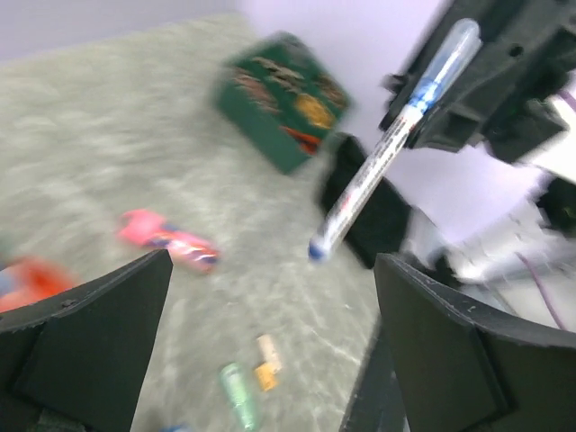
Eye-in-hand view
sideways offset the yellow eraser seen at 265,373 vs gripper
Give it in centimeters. left: 2.5
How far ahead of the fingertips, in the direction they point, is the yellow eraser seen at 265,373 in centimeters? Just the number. 6.1
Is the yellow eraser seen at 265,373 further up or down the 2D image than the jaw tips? down
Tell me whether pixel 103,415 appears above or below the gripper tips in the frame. below
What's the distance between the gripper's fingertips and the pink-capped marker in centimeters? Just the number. 34.0
